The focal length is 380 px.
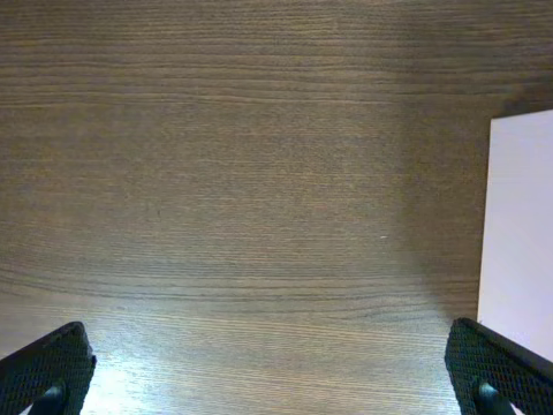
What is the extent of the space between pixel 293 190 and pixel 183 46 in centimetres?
14.0

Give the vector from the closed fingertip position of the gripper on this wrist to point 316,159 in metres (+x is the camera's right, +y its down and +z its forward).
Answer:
(0.032, -0.071, 0.193)

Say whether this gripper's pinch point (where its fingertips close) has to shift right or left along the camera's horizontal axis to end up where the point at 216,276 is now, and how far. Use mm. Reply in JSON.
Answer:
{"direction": "left", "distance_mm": 49}

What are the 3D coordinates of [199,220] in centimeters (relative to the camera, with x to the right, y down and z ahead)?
(-6.3, 1.1, 30.6)

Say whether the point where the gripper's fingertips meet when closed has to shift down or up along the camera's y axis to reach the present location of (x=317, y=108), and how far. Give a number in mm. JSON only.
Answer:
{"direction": "up", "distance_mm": 108}

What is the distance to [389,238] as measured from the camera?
0.951 ft

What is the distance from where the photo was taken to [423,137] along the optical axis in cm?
27.7

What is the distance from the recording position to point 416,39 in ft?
0.879

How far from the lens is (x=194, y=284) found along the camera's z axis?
0.315 metres

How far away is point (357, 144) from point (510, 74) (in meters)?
0.116

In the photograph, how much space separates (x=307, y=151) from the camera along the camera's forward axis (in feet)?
0.946

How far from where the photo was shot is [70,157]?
31.2 centimetres

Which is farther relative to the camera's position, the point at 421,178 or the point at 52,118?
the point at 52,118

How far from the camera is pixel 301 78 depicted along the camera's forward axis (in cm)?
28.2

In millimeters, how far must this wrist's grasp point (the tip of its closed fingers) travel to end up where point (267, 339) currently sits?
232

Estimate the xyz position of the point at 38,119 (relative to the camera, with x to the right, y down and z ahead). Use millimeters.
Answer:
(-200, -74, 311)

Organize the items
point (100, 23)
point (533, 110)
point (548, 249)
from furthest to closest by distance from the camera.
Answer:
point (100, 23) → point (533, 110) → point (548, 249)

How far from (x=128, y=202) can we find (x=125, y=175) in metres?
0.022

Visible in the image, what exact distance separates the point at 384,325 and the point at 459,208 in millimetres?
109

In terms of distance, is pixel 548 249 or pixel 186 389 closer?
pixel 548 249

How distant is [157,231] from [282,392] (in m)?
0.174

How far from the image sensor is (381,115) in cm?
27.8

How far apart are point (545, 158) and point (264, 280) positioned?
207mm

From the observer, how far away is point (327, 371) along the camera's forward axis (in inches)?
12.27

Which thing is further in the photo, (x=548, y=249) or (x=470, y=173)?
(x=470, y=173)

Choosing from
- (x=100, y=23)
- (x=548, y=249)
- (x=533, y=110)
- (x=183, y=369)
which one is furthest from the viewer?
(x=183, y=369)

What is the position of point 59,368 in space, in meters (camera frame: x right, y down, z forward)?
(-0.048, 0.035, 0.081)
